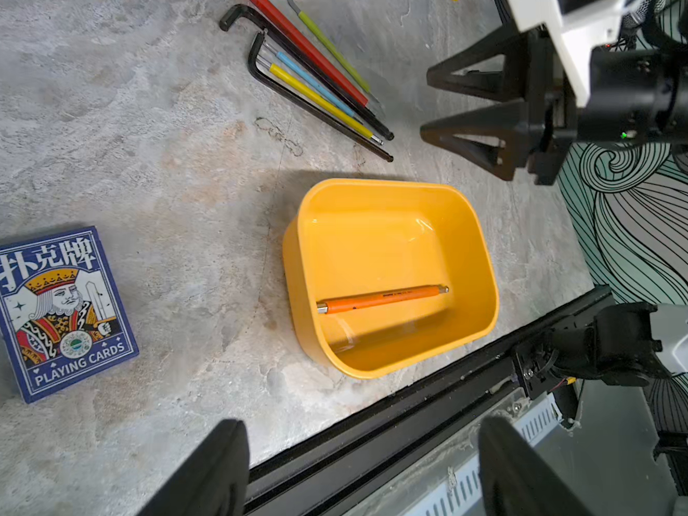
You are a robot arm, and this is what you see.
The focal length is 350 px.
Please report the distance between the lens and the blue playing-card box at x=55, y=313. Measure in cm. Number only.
21.8

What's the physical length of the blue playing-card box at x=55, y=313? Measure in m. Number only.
0.089

